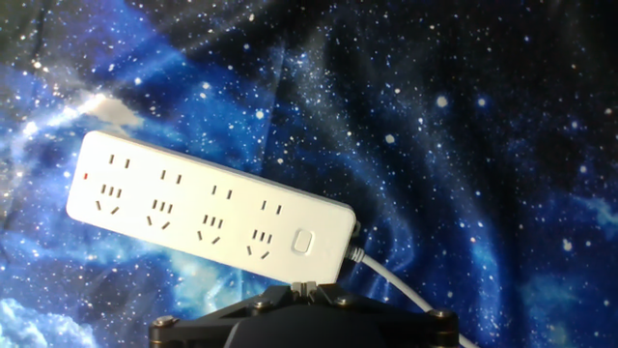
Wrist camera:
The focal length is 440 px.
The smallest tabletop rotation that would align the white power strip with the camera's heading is 75 deg.
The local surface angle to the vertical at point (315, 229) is 86 deg.
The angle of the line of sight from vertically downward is 6 deg.
